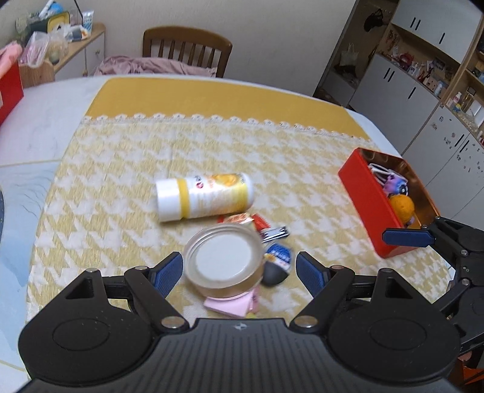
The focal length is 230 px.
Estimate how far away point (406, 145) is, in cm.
173.8
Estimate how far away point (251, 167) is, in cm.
33.6
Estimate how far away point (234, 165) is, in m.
0.331
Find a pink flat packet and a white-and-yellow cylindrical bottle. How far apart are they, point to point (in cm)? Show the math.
Pink flat packet: pixel (231, 304), depth ≈ 18.5 cm
White-and-yellow cylindrical bottle: pixel (204, 196), depth ≈ 23.1 cm
Offset across the image ≈ 10.0 cm
Depth offset = 23.1 - 18.5 = 4.6 cm
Straight-line distance = sqrt(offset across the image^2 + depth offset^2) = sqrt(10.0^2 + 4.6^2) = 11.0 cm
